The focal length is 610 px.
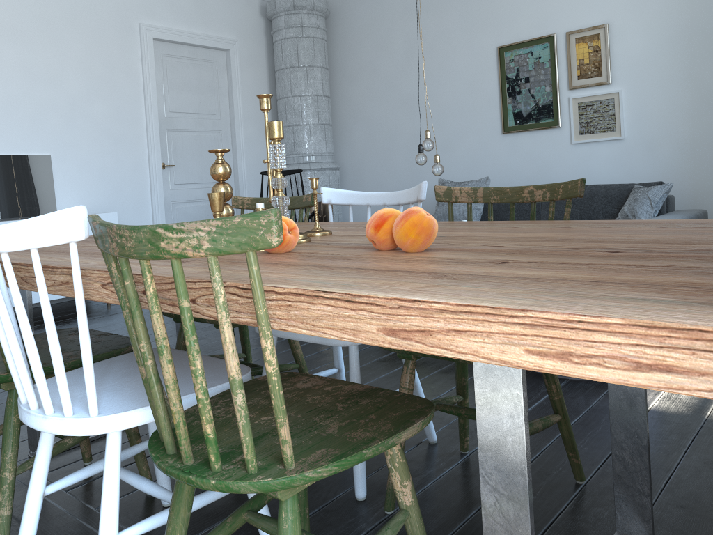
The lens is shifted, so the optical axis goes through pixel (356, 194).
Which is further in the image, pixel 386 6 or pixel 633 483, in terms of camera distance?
pixel 386 6

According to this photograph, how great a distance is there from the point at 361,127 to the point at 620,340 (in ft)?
20.9

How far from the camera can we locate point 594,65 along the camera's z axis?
204 inches

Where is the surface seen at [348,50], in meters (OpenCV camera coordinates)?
(-0.09, -1.62, 6.91)

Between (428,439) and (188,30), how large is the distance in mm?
5261

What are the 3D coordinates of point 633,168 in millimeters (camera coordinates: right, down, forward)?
(2273, -208, 5022)

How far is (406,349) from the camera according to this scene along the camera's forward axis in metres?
0.70

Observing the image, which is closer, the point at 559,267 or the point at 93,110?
the point at 559,267

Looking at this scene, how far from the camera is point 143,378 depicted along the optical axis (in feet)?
3.29

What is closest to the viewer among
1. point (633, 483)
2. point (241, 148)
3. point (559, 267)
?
point (559, 267)

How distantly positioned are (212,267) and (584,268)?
20.1 inches

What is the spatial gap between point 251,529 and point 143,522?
411 mm

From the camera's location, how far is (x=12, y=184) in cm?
486

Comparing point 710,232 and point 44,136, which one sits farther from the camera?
point 44,136

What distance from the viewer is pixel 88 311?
466 cm

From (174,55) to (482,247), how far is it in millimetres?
5568

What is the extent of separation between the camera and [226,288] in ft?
3.00

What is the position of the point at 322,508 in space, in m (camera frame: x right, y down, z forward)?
(-0.09, 0.83, 1.63)

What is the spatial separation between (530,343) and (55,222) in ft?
2.80

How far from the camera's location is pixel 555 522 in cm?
149

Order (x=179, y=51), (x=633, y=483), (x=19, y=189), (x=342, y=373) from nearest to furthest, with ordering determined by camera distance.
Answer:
1. (x=633, y=483)
2. (x=342, y=373)
3. (x=19, y=189)
4. (x=179, y=51)

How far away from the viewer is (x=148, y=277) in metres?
0.88

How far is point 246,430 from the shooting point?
87cm
